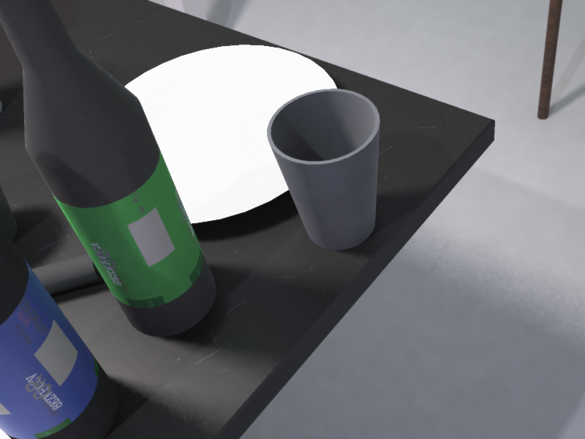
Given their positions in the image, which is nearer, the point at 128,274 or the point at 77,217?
the point at 77,217

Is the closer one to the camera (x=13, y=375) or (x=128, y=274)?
(x=13, y=375)

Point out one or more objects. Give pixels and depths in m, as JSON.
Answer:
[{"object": "cup", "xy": [334, 184], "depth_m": 0.513}]

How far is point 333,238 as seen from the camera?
570 millimetres

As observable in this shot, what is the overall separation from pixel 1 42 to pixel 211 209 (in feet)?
1.55

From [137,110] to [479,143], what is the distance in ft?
1.12

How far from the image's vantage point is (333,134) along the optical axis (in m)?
0.57

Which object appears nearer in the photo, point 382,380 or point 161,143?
point 161,143

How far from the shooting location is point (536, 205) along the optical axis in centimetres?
169.4

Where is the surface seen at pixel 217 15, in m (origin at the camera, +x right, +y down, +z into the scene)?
(-0.266, -0.722, 2.514)

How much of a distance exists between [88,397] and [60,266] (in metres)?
0.15

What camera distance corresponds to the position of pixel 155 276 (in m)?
0.50

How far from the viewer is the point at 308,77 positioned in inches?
28.26

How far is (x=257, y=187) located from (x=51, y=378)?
0.26 meters

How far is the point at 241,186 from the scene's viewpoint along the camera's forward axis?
645mm

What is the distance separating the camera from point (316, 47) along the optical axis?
2.28m

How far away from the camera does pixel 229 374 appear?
0.52m

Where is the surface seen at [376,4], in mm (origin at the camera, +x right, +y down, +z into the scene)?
(282, -723, 2388)
